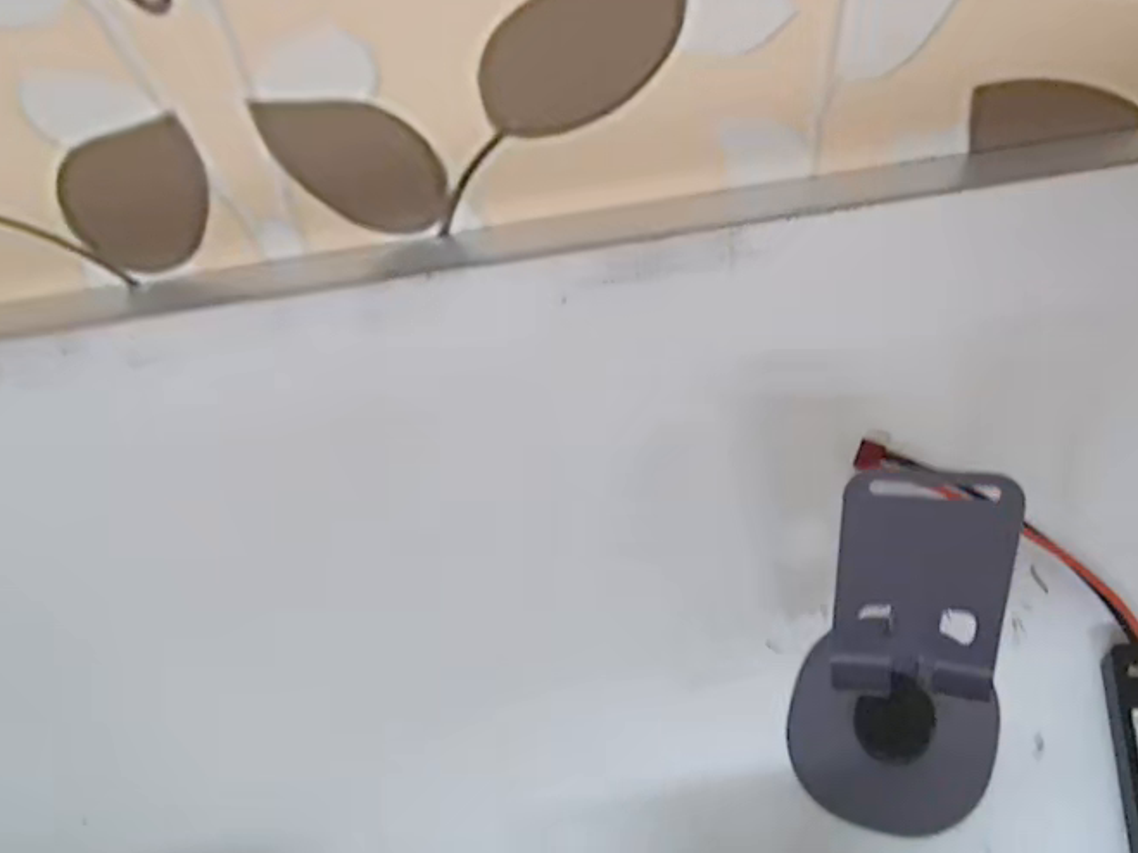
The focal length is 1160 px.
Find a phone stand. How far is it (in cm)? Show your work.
Position in the image: (914, 657)
Endpoints: (825, 630), (996, 665)
Span in the image = √((996 − 825)² + (665 − 630)²) = 175 px
True span ≈ 6.1 cm
Depth = focal length × true span ÷ span in the image = 1160 × 6.1 ÷ 175 = 40.4 cm
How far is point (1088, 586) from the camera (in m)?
0.486
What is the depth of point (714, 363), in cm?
54.2
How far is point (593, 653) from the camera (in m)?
0.485
